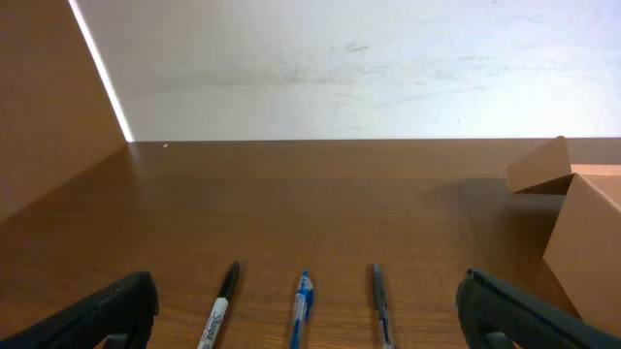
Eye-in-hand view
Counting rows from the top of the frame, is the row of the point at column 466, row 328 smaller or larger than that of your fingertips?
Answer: larger
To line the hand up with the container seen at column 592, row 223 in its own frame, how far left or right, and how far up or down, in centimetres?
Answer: 22.0 to the right; 6.9 down
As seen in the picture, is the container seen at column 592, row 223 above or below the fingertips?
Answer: above
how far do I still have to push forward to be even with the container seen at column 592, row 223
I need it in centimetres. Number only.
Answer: 13.2
